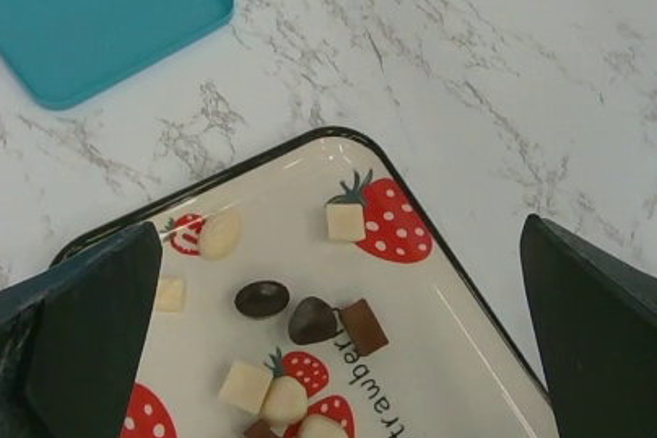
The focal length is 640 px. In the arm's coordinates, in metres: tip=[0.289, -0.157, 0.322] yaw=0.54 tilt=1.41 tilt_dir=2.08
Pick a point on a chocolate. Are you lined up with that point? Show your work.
Chocolate: pixel (361, 326)
Spot straight below the gripper: (247, 420)
Error right in the image: about 0.072 m
Error up in the image: about 0.060 m
Image right, in the arm's axes = (cos(yaw), sin(yaw)) = (cos(0.54), sin(0.54)) = (0.858, 0.514)
Image up, in the arm's axes = (-sin(yaw), cos(yaw)) = (-0.514, 0.858)
Move = error right * image right + error up * image up = 0.072 * (0.858, 0.514) + 0.060 * (-0.514, 0.858) = (0.031, 0.088) m
Target = tip + move = (0.289, -0.157) + (0.031, 0.088) = (0.320, -0.069) m
Length of the move = sqrt(0.031^2 + 0.088^2) = 0.093 m
Lined up (within 0.02 m)? 0.093 >= 0.02, so no
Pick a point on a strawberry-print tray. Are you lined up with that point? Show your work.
Strawberry-print tray: pixel (444, 412)
Spot straight below the gripper: (247, 420)
Error right in the image: about 0.134 m
Error up in the image: about 0.008 m
Image right, in the arm's axes = (cos(yaw), sin(yaw)) = (cos(0.54), sin(0.54)) = (0.858, 0.514)
Image up, in the arm's axes = (-sin(yaw), cos(yaw)) = (-0.514, 0.858)
Move = error right * image right + error up * image up = 0.134 * (0.858, 0.514) + 0.008 * (-0.514, 0.858) = (0.111, 0.076) m
Target = tip + move = (0.289, -0.157) + (0.111, 0.076) = (0.400, -0.081) m
Length of the move = sqrt(0.111^2 + 0.076^2) = 0.135 m
Lined up (within 0.02 m)? 0.135 >= 0.02, so no
